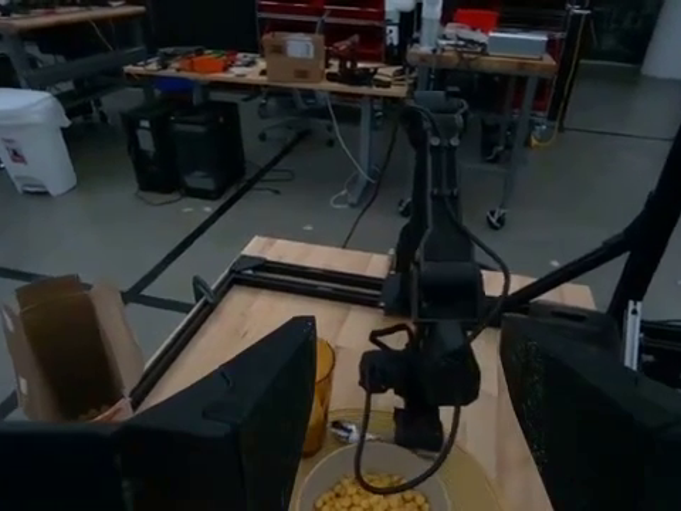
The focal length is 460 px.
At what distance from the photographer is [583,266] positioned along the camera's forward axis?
2.389 feet

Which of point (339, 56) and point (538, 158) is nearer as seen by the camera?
point (339, 56)

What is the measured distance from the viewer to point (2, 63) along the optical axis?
11.023 feet

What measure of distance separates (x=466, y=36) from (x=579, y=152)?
2.08m

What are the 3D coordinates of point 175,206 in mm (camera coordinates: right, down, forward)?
(-1086, -323, 3122)

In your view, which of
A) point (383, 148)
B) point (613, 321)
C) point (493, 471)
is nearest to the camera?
point (493, 471)

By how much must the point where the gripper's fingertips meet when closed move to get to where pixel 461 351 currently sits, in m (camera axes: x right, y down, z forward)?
(0.106, 0.078, 0.351)

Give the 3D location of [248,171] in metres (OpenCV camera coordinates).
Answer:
(-0.700, -0.653, 3.621)

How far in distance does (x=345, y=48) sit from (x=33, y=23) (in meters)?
1.99

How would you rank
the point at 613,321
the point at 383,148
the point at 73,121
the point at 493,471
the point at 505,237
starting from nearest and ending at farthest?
the point at 493,471 < the point at 613,321 < the point at 505,237 < the point at 383,148 < the point at 73,121

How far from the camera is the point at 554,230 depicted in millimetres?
2857

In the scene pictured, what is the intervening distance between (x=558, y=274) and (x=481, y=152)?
2966mm

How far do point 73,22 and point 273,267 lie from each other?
3.27 metres

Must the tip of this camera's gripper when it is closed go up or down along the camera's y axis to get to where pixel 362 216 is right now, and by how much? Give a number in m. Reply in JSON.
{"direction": "up", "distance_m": 0.275}

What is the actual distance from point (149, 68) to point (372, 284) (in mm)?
2784

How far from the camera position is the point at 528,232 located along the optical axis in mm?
2839

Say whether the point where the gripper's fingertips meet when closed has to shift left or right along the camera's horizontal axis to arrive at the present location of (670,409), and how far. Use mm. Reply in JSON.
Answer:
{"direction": "right", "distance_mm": 27}

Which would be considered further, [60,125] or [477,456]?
[60,125]

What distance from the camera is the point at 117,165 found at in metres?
3.65

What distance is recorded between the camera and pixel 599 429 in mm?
66

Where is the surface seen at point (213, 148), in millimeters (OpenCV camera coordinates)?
(-817, -694, 3047)

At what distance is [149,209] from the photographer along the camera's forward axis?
3.08 metres

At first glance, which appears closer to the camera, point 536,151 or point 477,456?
point 477,456

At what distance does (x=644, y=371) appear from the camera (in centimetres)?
78.6

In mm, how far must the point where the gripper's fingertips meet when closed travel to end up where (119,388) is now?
383

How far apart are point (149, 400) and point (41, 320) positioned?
27.7cm

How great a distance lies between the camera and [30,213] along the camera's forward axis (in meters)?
3.03
